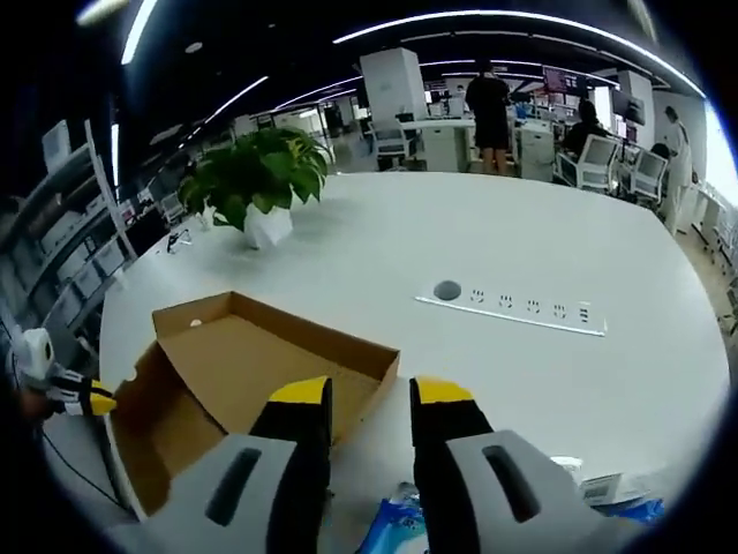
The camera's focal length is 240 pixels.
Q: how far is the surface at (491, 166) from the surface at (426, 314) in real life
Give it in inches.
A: Estimated: 99.2 inches.
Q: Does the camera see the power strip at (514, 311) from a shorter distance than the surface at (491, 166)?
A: Yes.
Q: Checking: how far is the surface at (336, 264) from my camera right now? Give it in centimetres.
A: It's roughly 44.7 centimetres from the lens.
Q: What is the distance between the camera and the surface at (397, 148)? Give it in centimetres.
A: Looks like 282.6 centimetres.
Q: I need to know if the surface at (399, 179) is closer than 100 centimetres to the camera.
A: Yes.
